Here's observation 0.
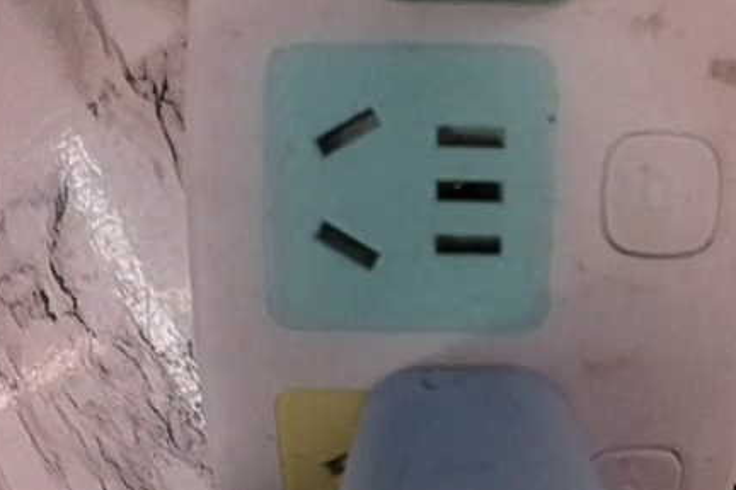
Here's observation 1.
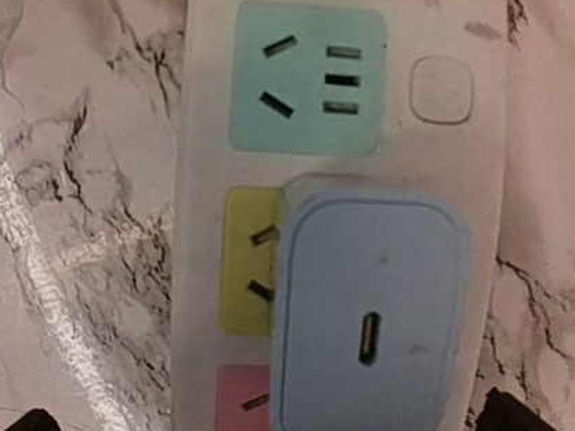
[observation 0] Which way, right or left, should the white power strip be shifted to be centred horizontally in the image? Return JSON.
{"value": "left"}

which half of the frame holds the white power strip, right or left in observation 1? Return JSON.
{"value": "right"}

